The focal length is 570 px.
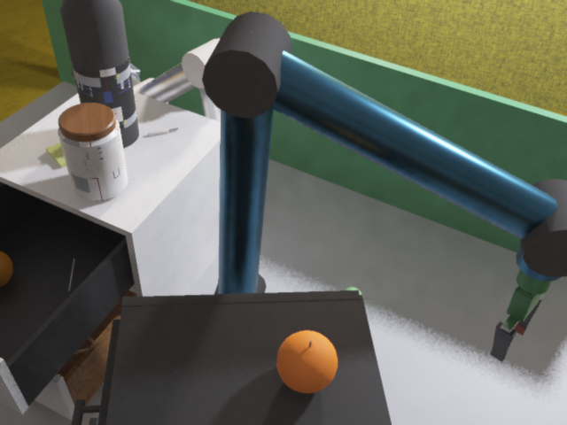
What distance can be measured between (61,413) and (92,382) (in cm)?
6.6

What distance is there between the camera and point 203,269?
116.3 cm

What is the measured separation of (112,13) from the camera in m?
0.820

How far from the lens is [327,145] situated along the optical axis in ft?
4.382

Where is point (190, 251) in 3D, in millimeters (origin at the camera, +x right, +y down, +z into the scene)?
(-175, 72, 1065)

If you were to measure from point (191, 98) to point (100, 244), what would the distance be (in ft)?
1.864

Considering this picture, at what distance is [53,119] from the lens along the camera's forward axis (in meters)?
1.019

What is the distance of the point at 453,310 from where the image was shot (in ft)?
3.777

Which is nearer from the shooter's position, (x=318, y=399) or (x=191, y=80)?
(x=318, y=399)

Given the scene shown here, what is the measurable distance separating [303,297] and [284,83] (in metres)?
0.262

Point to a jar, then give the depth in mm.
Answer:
(93, 150), 808 mm

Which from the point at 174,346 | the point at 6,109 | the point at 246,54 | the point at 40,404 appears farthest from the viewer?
the point at 6,109

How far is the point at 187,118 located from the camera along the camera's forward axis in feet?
3.446

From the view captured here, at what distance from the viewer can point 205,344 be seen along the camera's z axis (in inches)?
25.63

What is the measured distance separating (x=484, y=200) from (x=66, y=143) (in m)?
0.568

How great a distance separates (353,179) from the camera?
1.364 metres

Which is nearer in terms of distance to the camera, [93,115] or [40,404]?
[93,115]

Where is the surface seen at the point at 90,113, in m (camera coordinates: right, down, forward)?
(-0.279, -0.143, 0.823)
